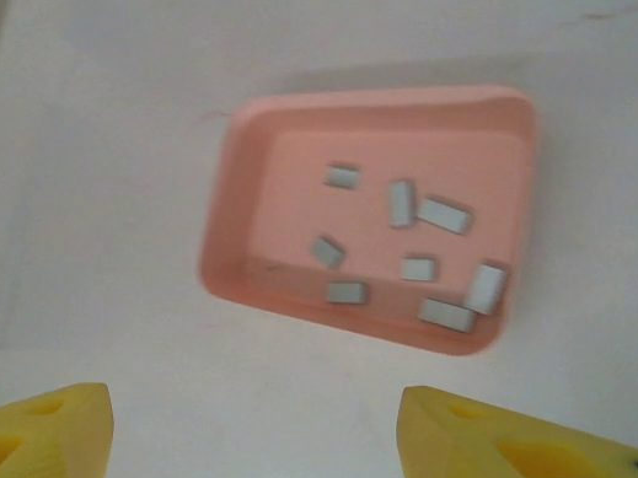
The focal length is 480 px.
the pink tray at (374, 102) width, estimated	18 cm
